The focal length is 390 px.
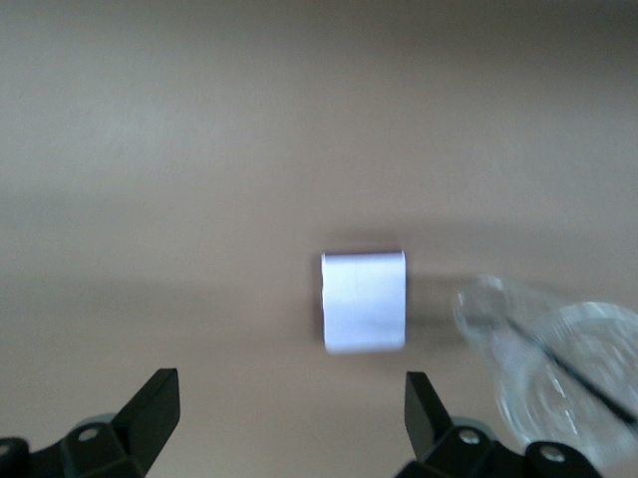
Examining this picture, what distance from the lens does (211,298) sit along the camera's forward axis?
357 millimetres

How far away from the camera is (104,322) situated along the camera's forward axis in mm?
359

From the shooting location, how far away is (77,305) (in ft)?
1.168

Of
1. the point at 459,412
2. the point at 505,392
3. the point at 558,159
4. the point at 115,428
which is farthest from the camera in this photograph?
the point at 459,412

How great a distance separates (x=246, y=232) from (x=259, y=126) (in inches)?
3.68

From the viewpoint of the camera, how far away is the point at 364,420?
38.1 centimetres

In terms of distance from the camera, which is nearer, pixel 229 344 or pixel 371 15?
pixel 371 15

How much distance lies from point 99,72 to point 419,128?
0.913 feet

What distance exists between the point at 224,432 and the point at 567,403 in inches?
11.85

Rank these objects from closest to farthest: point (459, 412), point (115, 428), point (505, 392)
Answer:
point (115, 428) → point (505, 392) → point (459, 412)

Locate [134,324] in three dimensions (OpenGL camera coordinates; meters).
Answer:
(-0.176, -0.079, -0.360)

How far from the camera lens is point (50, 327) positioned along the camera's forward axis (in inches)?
14.12

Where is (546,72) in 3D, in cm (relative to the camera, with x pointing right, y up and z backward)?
(19.5, 14.6, -33.1)

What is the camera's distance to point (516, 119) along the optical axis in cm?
33.7

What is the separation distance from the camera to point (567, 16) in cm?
32.4

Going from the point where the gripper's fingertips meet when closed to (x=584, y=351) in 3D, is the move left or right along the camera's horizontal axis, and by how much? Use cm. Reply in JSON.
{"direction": "right", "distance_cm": 16.5}

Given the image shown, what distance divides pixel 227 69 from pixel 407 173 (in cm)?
17.9

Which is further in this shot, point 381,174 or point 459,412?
point 459,412

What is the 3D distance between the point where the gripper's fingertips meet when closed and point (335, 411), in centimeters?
24.3

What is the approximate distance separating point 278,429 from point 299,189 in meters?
0.237

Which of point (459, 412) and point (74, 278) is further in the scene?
point (459, 412)

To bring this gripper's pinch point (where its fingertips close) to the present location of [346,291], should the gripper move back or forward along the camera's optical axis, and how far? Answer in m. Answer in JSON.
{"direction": "forward", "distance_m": 0.182}

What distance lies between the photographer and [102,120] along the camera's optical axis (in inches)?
13.02

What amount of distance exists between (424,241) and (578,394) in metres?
0.167

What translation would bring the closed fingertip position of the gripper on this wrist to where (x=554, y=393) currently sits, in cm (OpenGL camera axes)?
(14.9, -3.1, -6.3)

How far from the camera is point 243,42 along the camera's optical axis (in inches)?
12.71

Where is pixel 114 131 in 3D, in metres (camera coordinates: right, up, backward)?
(-0.180, 0.094, -0.332)
